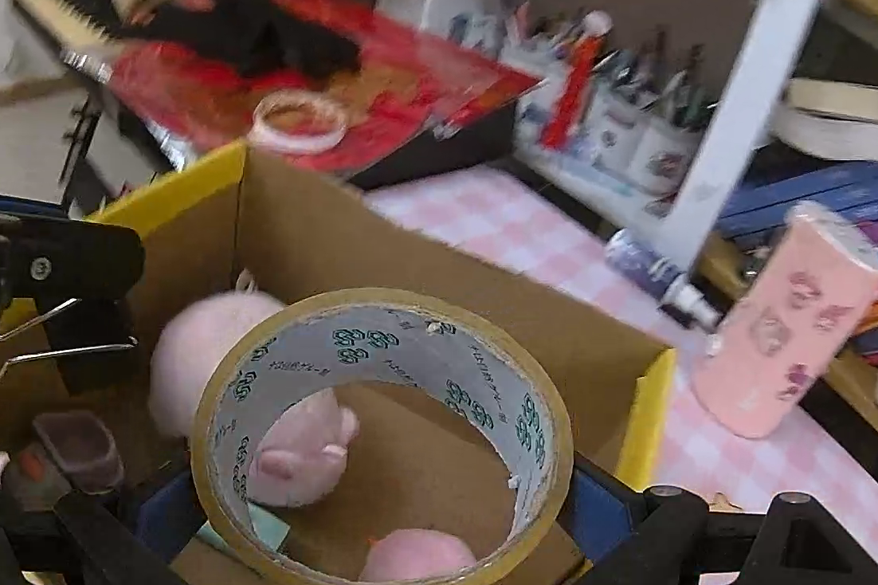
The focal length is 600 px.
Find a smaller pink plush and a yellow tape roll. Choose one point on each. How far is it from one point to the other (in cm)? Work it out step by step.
Smaller pink plush: pixel (301, 462), depth ≈ 24.1 cm
Yellow tape roll: pixel (393, 336), depth ≈ 14.2 cm
Offset across the image ≈ 6.6 cm
Depth offset = 24.1 - 14.2 = 9.9 cm
Straight-line distance = √(offset across the image² + depth offset²) = √(6.6² + 9.9²) = 11.9 cm
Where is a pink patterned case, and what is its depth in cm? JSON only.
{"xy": [774, 343], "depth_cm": 33.4}
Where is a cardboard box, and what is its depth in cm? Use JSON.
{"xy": [243, 210], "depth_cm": 31.5}
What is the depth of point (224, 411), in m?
0.120
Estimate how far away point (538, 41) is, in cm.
68.4
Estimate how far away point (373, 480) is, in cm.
29.5
